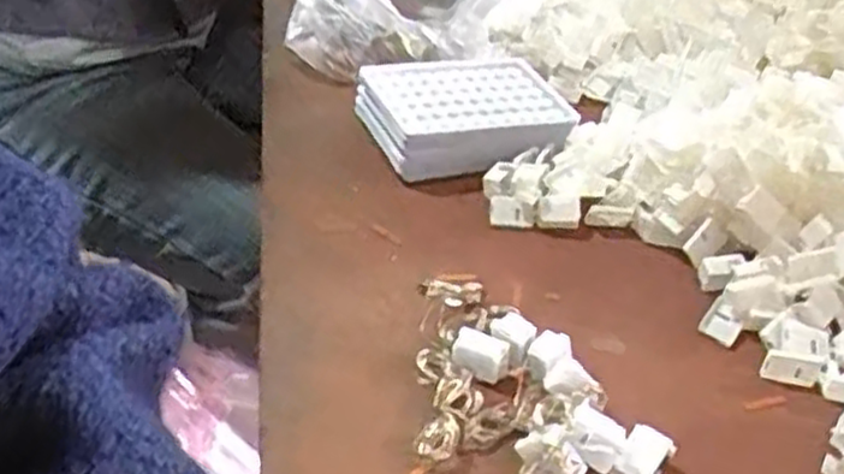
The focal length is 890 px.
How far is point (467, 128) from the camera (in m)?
0.612
